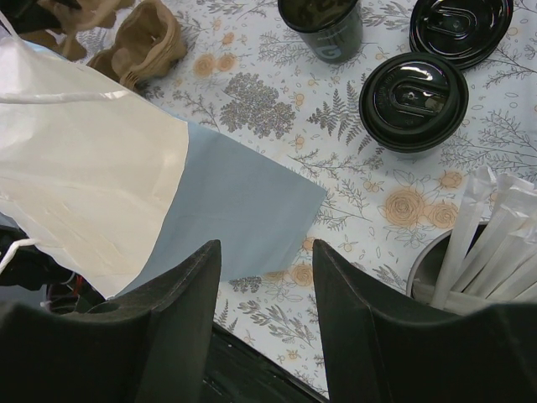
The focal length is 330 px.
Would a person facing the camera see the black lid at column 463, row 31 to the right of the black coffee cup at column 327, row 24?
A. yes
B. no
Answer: B
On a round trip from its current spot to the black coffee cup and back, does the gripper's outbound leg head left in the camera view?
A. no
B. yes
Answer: A
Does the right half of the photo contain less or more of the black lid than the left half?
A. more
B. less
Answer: A
